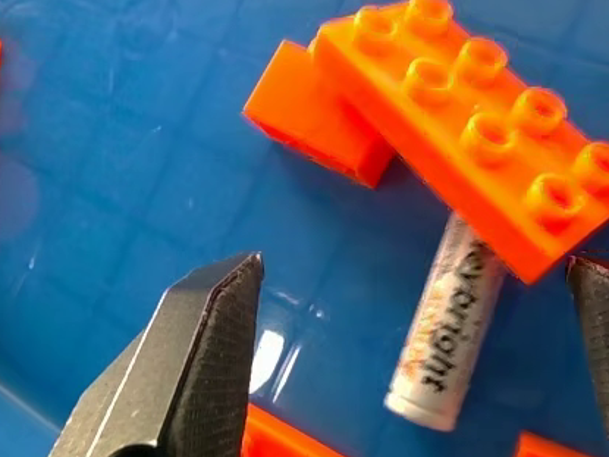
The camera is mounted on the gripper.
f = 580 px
- Which has the larger depth value, the spot at pixel (548, 30) or the long brick seen at (476, 150)? Answer in a sentence.
- Between the spot at pixel (548, 30) and the long brick seen at (476, 150), the object deeper in the scene is the spot at pixel (548, 30).
- Which has the larger depth value, the spot at pixel (523, 229) or the spot at pixel (235, 131)? Answer in a sentence.
- Between the spot at pixel (523, 229) and the spot at pixel (235, 131), the object deeper in the scene is the spot at pixel (235, 131).
- Which has the larger depth value, the spot at pixel (486, 434) or the spot at pixel (18, 260)? Answer in a sentence.
- Between the spot at pixel (486, 434) and the spot at pixel (18, 260), the object deeper in the scene is the spot at pixel (18, 260).
- Which has the larger depth value, the spot at pixel (407, 209) or the spot at pixel (301, 34)? Answer in a sentence.
- Between the spot at pixel (407, 209) and the spot at pixel (301, 34), the object deeper in the scene is the spot at pixel (301, 34).
- Between the spot at pixel (301, 34) and the spot at pixel (407, 209), what's the distance? Report lengths in inches. Roughly is fine. Answer in a sentence.
- The distance of the spot at pixel (301, 34) from the spot at pixel (407, 209) is about 2 inches.
